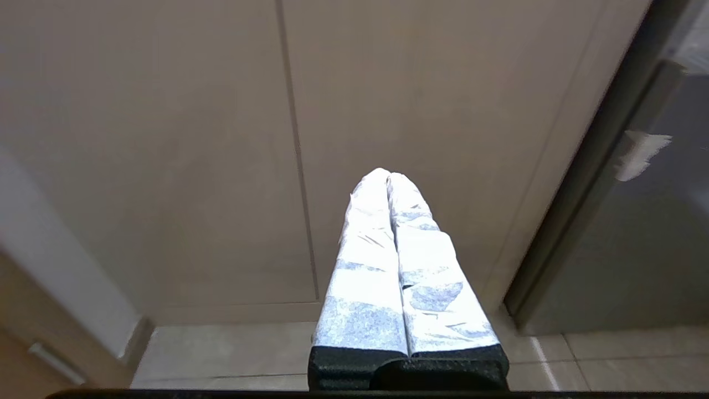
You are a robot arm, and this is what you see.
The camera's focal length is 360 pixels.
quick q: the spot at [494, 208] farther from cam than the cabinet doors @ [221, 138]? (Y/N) Y
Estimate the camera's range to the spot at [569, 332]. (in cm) Its depth is about 104.4 cm.
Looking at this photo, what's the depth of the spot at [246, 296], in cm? Its depth is about 100.4 cm.
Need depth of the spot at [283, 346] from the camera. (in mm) Maybe 1052 mm.
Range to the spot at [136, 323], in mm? Estimated at 1025 mm.
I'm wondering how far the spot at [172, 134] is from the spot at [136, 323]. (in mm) 682 mm or so.
